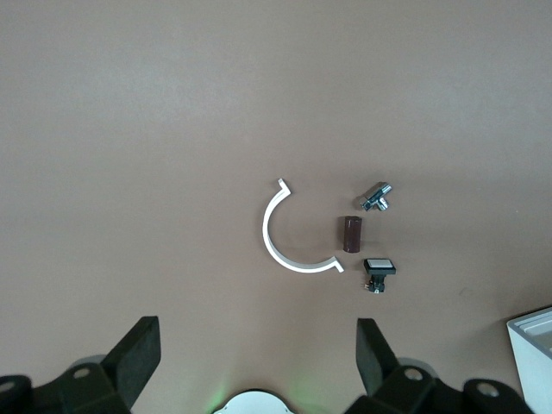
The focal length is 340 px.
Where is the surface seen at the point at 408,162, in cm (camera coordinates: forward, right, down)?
(57.7, 22.5, -8.3)

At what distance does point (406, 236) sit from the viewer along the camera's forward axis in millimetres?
611

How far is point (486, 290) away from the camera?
640mm

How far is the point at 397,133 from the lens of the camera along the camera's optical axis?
56.5cm

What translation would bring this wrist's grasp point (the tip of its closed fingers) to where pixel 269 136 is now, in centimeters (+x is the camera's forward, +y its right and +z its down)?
(39.9, -0.5, -18.7)

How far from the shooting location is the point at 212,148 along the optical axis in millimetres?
568

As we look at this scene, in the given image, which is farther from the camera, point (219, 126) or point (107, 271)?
point (107, 271)

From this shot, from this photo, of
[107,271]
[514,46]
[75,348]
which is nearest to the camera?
[514,46]

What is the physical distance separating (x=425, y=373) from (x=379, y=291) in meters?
0.54

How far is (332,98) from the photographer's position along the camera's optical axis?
550mm

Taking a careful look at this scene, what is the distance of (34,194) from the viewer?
58.3 centimetres

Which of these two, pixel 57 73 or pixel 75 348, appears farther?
pixel 75 348

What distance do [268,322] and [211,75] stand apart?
0.46 meters

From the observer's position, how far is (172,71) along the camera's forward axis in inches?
21.11

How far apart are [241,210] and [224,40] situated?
0.28 metres

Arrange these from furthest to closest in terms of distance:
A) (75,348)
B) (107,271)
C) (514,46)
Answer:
(75,348) > (107,271) > (514,46)

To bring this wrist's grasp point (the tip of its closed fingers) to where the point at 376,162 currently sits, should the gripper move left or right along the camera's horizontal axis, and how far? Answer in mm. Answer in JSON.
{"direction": "right", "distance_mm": 179}

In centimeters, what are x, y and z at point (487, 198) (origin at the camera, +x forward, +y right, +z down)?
(59.5, 37.5, -2.1)

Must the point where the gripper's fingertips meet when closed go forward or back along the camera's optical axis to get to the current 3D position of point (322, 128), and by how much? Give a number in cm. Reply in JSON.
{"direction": "forward", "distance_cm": 39.7}

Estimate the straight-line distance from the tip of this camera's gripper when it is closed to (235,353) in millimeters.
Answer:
556

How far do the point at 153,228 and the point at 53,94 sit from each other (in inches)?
10.66

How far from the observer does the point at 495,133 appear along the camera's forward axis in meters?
0.57

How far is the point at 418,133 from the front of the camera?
1.855 feet

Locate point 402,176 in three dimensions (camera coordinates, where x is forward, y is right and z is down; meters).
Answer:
(0.583, 0.216, -0.060)

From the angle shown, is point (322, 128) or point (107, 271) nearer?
point (322, 128)

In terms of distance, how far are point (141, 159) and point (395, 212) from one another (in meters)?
0.45
